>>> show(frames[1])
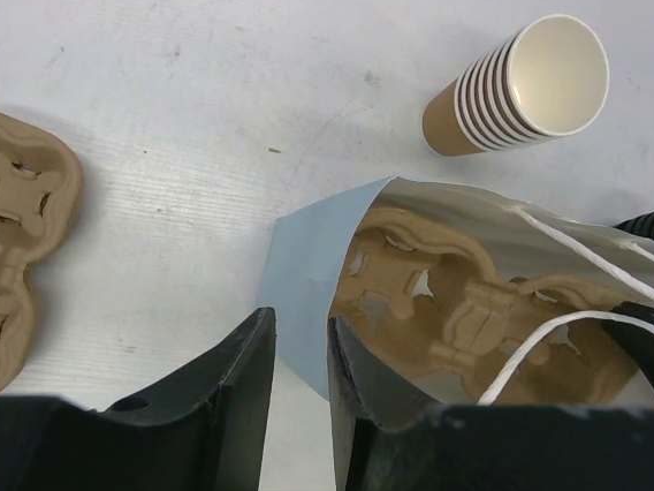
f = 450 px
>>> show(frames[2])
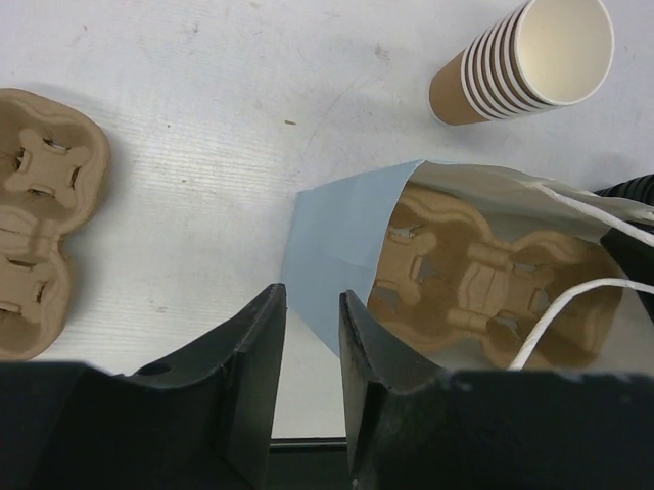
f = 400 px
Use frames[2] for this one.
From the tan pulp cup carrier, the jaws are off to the right as seen in the photo.
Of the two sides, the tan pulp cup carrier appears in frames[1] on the left.
